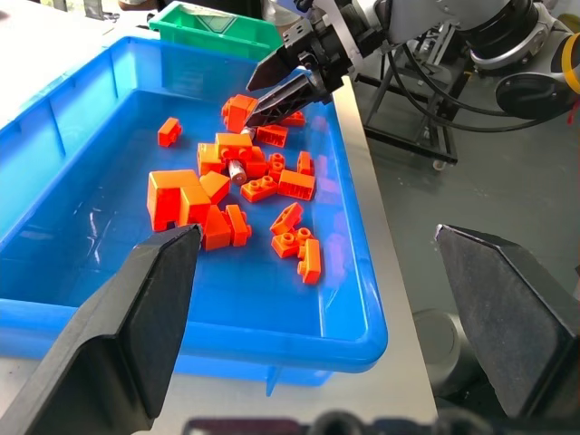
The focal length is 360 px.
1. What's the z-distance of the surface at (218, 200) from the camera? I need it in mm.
approximately 296 mm
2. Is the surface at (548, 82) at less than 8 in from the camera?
no
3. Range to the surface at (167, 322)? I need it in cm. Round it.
approximately 8 cm
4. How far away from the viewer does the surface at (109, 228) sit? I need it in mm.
approximately 250 mm
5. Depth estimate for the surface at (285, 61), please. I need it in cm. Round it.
approximately 35 cm
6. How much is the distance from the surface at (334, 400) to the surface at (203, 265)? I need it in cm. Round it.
approximately 12 cm
